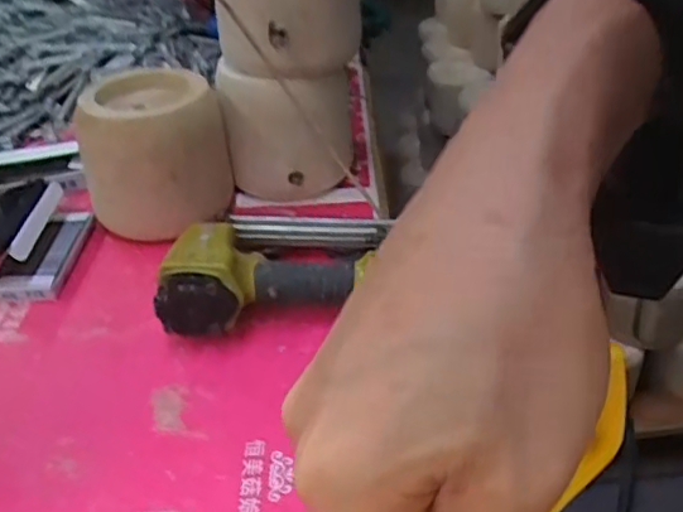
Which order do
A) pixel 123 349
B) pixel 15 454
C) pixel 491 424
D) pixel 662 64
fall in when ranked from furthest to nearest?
pixel 123 349 > pixel 15 454 > pixel 662 64 > pixel 491 424

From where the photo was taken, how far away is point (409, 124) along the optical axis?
1995 mm

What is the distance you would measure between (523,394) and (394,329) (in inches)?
1.15

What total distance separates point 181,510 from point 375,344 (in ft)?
1.109

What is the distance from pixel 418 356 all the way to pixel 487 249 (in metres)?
0.027

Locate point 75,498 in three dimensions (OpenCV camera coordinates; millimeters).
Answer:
(-169, 154, 453)

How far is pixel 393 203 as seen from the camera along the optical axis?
1.680m

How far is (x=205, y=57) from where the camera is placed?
106.4 cm

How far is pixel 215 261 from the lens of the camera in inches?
21.59

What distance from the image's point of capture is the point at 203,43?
43.66 inches

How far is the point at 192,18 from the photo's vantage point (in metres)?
1.194

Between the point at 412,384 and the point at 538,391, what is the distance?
26 mm

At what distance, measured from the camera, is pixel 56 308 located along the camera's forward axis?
621 millimetres

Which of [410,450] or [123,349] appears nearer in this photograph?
[410,450]

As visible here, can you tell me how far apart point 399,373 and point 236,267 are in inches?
16.86

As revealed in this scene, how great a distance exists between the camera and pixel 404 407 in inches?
5.67

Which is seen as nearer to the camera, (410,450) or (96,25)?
(410,450)

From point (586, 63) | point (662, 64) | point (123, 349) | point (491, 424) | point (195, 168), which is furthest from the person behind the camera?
point (195, 168)

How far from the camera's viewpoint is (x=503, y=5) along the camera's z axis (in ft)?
3.931

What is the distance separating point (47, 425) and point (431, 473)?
0.437 m

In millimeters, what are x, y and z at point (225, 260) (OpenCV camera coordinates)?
(-90, 3, 553)

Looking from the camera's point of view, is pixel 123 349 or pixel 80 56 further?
pixel 80 56

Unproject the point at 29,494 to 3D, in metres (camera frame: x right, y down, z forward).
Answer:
(-0.200, 0.154, 0.459)
